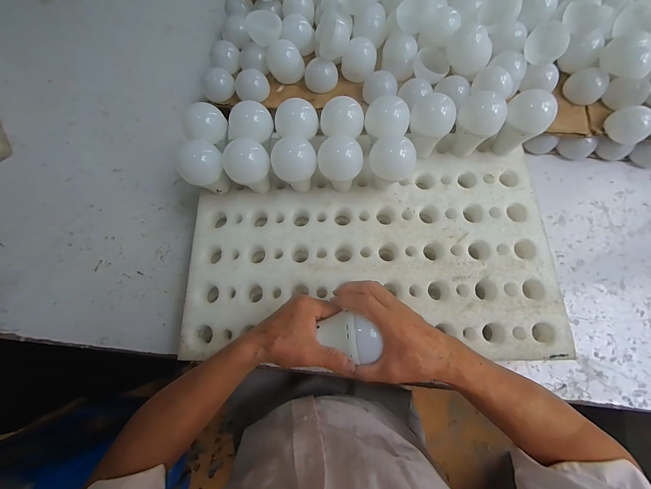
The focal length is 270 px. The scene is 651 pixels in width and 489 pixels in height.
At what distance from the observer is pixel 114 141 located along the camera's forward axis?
60.5 cm

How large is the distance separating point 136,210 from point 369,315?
51.7 cm

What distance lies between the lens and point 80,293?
1.673ft

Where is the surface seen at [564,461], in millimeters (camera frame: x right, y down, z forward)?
(239, 216, 274)

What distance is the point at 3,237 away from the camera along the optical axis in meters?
0.546

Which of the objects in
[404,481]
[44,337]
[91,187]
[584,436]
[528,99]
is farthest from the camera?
[91,187]

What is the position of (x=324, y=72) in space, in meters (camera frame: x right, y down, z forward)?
(-0.001, -0.336, 0.538)

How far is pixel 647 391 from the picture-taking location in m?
0.424

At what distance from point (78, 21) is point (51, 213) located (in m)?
0.586

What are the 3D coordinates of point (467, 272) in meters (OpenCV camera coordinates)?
(0.214, 0.043, 0.414)

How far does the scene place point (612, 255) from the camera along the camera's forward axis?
486mm

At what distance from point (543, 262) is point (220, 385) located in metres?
0.475

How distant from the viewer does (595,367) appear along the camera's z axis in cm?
43.5

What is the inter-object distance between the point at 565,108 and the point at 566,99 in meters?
0.021

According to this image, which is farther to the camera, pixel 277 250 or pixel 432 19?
pixel 432 19

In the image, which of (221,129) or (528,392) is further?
(221,129)

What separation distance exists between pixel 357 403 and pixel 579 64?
0.726 meters

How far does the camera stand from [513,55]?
1.647 feet

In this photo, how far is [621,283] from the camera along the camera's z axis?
47.0 cm

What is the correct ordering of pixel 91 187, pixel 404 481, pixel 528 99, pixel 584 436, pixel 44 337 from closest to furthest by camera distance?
pixel 404 481, pixel 584 436, pixel 528 99, pixel 44 337, pixel 91 187

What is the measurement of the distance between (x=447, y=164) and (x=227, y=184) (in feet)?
1.248

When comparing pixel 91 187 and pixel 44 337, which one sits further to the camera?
pixel 91 187

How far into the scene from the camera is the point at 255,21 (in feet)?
1.715
